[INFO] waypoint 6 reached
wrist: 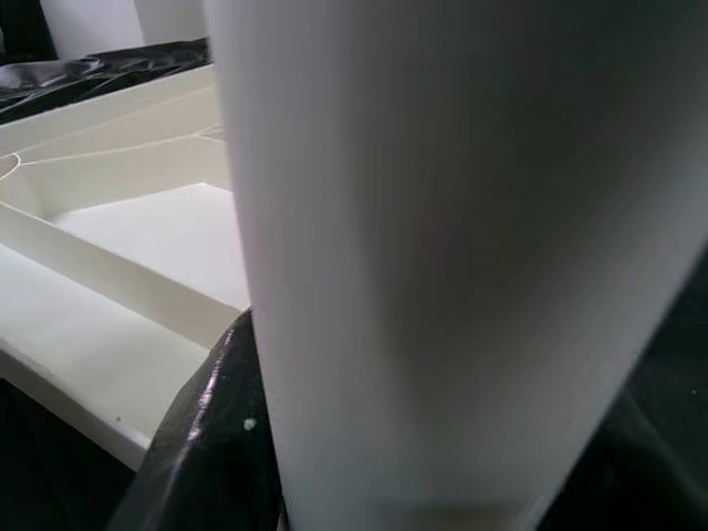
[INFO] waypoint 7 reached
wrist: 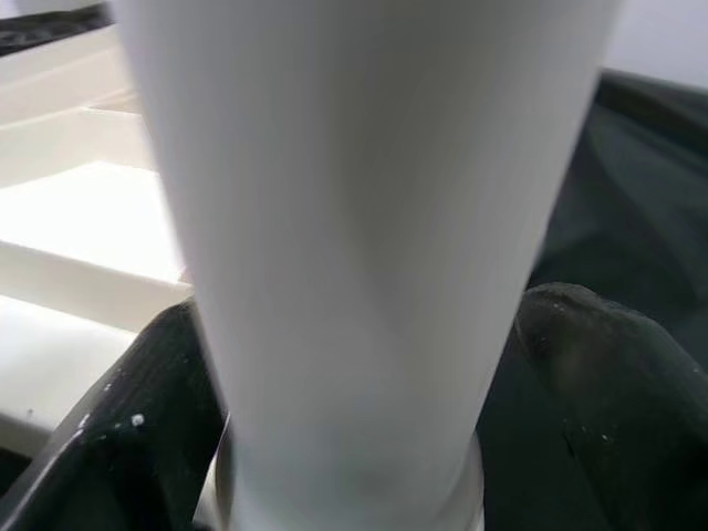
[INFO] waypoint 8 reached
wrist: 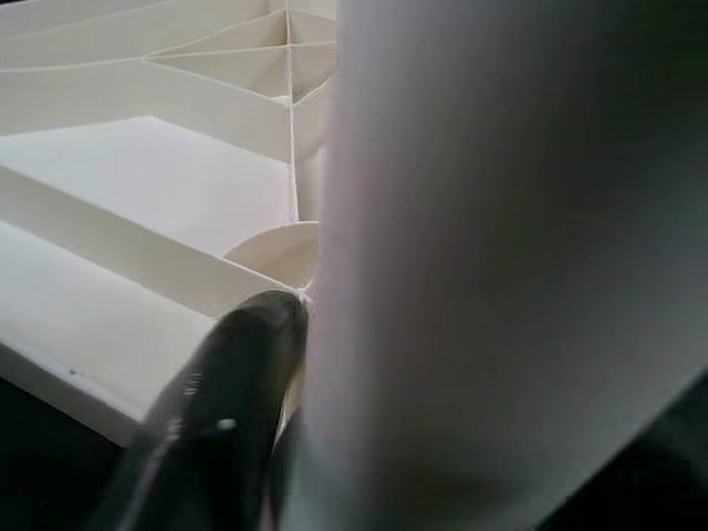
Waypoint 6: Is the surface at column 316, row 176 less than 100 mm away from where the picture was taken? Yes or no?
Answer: yes
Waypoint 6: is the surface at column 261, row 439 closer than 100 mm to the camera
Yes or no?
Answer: yes
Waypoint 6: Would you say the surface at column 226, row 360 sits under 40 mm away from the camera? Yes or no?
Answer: no
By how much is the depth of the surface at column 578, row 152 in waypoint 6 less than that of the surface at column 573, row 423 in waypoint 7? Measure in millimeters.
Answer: 27
